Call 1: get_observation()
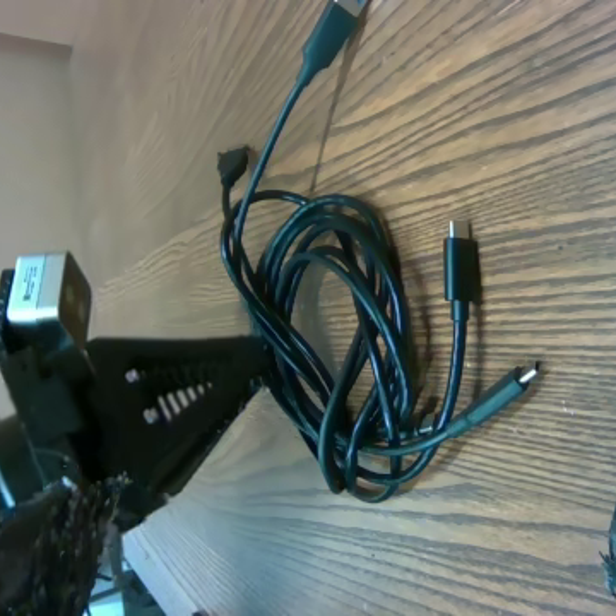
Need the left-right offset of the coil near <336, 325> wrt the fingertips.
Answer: 1.7 centimetres to the left
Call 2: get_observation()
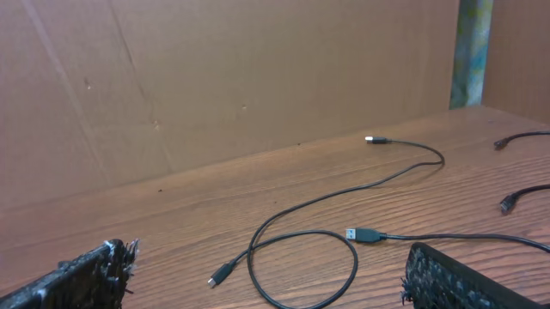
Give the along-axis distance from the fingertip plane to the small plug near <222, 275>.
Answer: 16.8 centimetres
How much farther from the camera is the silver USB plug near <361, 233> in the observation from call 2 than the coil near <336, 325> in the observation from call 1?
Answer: 5.7 centimetres
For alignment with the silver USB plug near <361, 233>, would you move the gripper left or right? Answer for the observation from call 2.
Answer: right
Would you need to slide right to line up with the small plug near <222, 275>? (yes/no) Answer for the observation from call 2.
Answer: no
